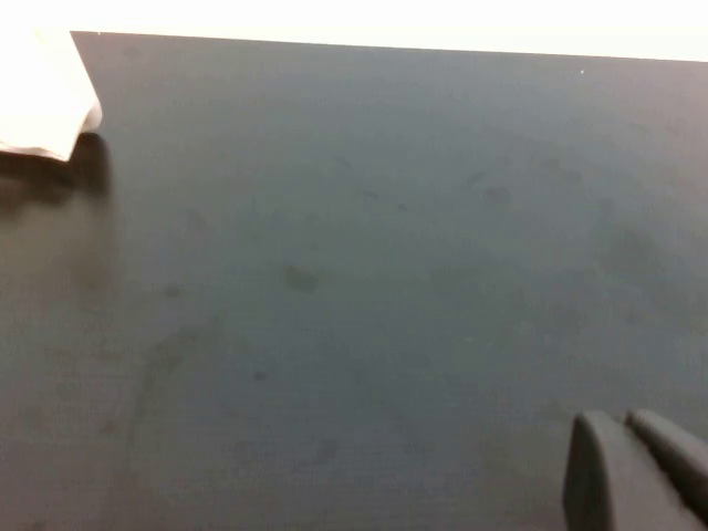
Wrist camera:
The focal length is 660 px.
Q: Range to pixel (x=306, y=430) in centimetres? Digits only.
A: 26
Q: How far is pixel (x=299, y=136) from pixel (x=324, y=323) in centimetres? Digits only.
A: 16
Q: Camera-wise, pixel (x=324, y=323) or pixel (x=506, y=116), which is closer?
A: pixel (x=324, y=323)
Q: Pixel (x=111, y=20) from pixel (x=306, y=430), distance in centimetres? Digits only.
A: 44
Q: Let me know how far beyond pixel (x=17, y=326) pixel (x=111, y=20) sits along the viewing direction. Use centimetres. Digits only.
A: 28
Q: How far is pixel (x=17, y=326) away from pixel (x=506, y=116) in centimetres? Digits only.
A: 35
